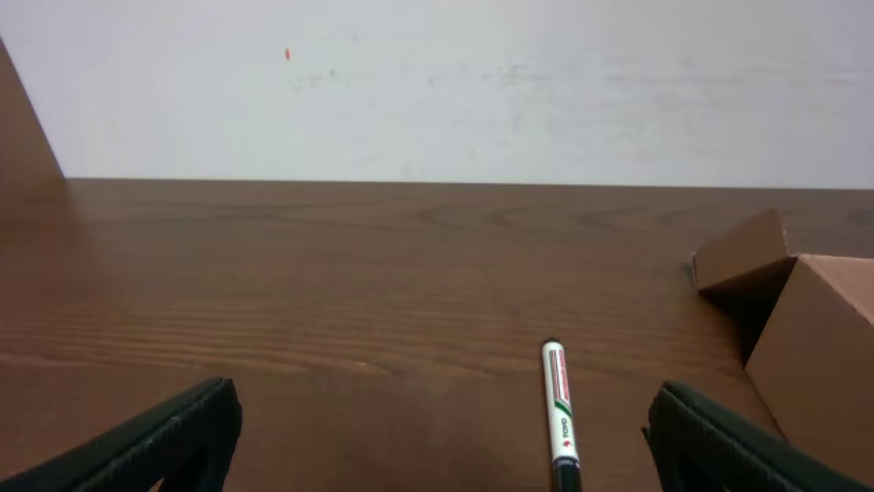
How far laterally do the gripper fingers have to travel to be aligned with the box near (796, 298)? (Unit: inches) Return JSON. Use signs: + is right.
Answer:
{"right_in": 8.6}
What's the depth of the box near (796, 298) in this frame? (Unit: inches) Return JSON.
Answer:
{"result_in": 10.6}
